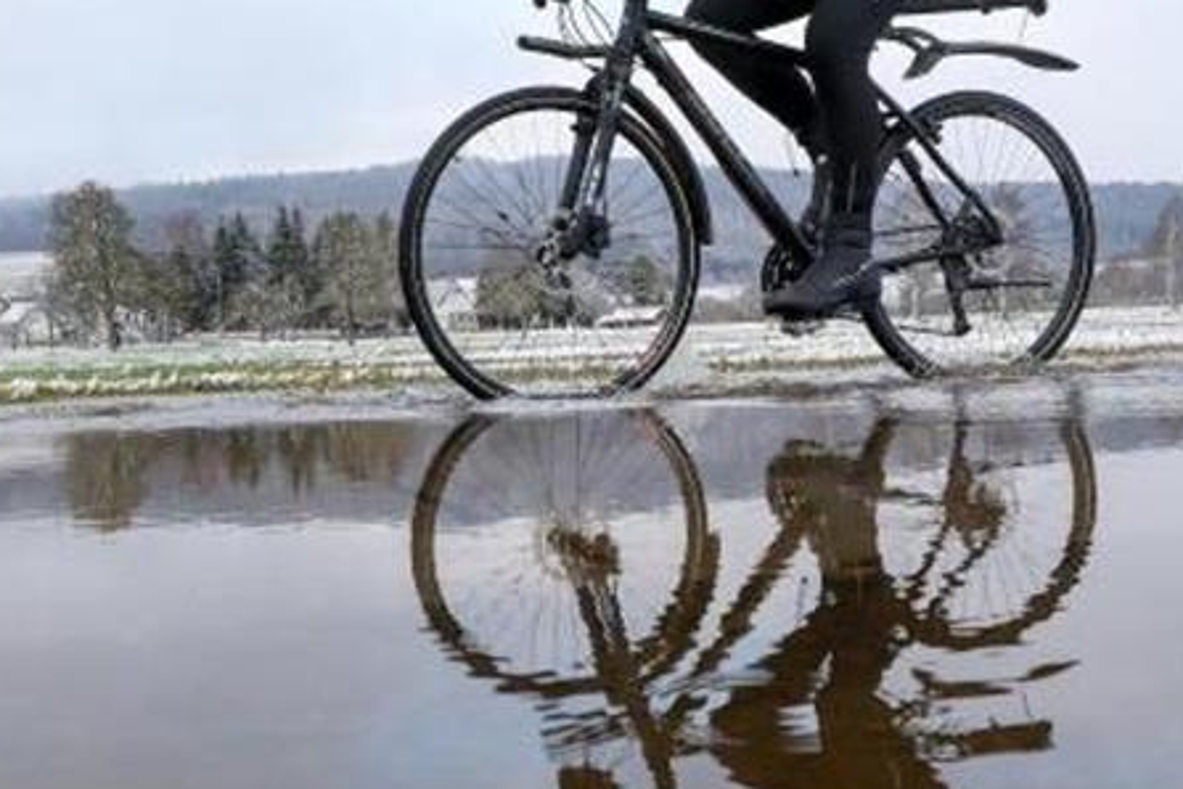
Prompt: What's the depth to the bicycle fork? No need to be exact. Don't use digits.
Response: four hundred eleven centimetres

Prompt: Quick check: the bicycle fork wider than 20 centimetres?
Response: no

